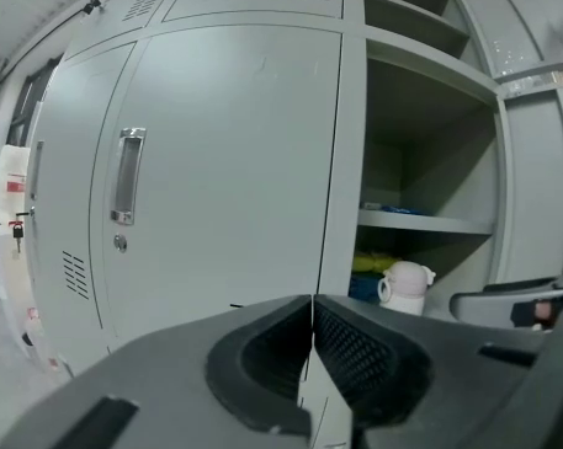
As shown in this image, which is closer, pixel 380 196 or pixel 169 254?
pixel 169 254

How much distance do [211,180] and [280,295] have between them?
5.05 inches

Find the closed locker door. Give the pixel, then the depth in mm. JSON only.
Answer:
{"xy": [221, 181], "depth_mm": 170}

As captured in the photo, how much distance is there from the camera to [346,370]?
76 millimetres

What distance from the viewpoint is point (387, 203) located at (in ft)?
1.79

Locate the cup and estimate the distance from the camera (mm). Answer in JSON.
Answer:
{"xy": [405, 287], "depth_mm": 223}

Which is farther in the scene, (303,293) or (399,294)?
(399,294)

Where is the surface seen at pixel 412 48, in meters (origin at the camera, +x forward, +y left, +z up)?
(0.136, -0.159, 0.222)

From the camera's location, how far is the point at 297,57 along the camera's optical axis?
5.95 inches

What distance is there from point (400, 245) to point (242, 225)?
54.7 centimetres

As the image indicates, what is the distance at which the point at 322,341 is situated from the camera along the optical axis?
0.10 meters

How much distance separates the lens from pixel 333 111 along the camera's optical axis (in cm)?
15.5

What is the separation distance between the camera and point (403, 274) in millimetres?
231

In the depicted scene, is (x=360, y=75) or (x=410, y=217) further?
(x=410, y=217)

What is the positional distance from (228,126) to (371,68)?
249 mm

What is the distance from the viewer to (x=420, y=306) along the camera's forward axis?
224mm

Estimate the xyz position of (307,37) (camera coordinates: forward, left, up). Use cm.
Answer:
(14.7, -2.2, 21.0)

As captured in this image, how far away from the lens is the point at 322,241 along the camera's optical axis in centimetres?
16.9

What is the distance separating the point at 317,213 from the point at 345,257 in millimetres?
51
